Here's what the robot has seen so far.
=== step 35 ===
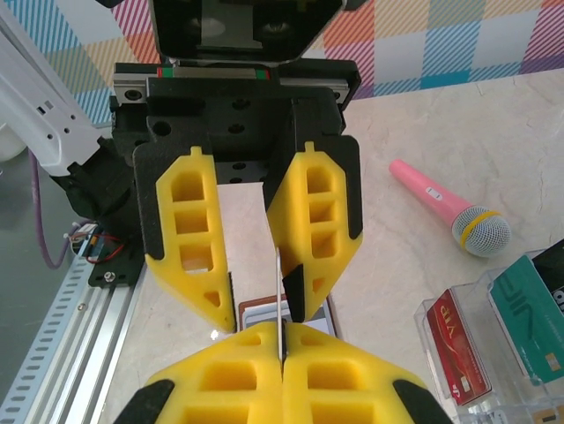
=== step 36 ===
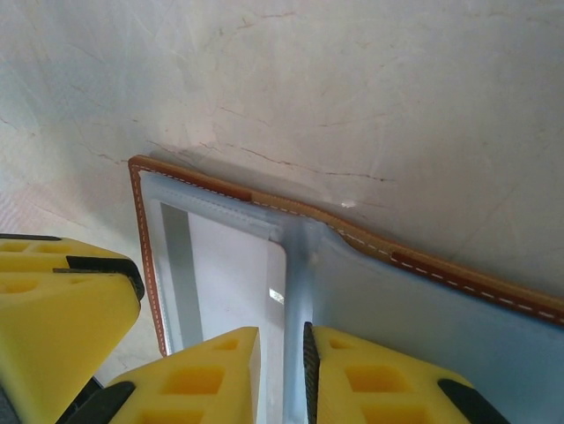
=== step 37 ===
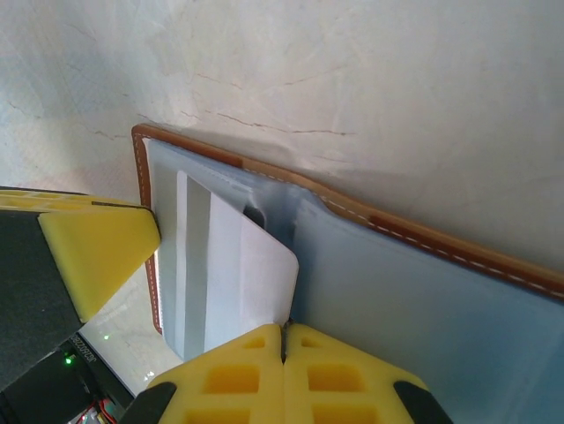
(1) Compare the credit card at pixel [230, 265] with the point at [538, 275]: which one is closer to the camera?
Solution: the point at [538, 275]
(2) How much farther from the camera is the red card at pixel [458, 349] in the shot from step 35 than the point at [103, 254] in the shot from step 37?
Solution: 18.7 cm
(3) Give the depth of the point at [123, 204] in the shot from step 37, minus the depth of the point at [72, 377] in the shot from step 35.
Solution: -26.2 cm
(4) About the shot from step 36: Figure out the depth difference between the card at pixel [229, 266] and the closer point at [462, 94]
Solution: ~4.0 cm
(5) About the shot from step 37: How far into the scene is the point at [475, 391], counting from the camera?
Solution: ~6.5 cm
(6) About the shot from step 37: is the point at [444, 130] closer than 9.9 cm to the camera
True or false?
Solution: true
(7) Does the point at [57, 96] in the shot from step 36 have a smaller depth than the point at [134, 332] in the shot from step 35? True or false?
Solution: true
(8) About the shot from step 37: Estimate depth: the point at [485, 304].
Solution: ~6.0 cm
